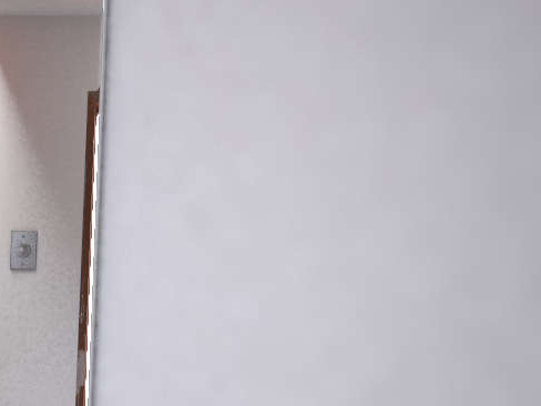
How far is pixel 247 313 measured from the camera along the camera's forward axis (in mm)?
1460

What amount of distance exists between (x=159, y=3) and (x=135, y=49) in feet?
0.26

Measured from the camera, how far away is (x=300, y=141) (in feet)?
4.86

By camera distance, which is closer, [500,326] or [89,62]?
[500,326]

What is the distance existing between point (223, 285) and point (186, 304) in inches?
2.5

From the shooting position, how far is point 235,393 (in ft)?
4.75

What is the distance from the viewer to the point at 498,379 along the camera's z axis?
1404 millimetres

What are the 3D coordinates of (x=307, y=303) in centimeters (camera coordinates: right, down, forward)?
(6, 15, 145)

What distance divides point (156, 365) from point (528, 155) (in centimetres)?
63

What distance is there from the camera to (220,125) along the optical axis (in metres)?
1.50

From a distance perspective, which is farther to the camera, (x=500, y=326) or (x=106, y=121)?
(x=106, y=121)

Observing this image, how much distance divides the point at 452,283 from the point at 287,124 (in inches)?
13.4

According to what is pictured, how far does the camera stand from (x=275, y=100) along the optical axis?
1.49 metres

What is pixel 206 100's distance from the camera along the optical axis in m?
1.51

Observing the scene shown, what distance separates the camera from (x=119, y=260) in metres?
1.49

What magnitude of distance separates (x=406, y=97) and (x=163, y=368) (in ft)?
1.78

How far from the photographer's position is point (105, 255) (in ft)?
4.91

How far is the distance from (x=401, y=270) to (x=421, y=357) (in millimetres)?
131

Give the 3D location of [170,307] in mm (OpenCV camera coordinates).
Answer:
(-151, 158, 1476)

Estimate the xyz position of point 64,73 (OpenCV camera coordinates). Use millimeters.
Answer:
(-313, -196, 1517)
